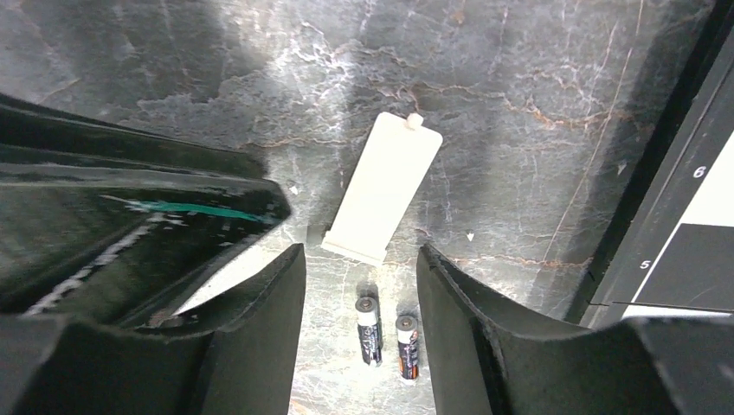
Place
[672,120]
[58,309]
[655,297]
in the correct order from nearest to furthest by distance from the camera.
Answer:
[58,309], [672,120], [655,297]

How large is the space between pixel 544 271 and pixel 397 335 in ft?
0.234

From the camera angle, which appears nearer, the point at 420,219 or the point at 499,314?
the point at 499,314

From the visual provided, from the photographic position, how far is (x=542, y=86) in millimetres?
117

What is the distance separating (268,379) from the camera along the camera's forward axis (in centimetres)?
8.9

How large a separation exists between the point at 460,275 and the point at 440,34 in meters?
0.072

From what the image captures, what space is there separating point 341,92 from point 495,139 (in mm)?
55

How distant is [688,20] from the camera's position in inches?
4.14

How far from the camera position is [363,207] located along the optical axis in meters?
0.146

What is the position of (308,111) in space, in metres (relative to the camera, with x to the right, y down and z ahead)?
(-0.019, -0.033, 0.127)

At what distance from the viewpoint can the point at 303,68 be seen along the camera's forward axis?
12.0cm

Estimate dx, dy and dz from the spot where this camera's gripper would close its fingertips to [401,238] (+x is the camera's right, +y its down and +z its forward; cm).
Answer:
(1.6, -0.5, 0.4)

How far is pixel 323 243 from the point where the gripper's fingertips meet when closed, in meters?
0.018

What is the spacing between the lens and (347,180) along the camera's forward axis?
0.462ft

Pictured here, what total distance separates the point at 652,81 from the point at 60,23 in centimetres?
18.6

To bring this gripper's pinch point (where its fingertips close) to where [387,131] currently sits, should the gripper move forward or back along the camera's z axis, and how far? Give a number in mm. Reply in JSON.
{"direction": "back", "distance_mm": 21}

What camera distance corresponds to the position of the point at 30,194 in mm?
71

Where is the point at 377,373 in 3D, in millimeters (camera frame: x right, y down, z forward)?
(7, 90, 204)

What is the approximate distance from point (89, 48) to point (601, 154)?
0.175m

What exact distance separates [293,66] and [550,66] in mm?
80

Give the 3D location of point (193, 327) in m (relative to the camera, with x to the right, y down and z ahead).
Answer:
(-0.032, 0.022, 0.070)

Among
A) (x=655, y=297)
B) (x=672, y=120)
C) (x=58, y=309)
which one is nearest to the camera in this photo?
(x=58, y=309)

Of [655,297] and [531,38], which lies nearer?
[531,38]

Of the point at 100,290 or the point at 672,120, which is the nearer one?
the point at 100,290

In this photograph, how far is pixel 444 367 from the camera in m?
0.096

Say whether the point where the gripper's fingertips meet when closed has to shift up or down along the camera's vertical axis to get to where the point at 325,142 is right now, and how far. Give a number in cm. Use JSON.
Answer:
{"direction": "up", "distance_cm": 4.0}

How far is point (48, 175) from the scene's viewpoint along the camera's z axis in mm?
72
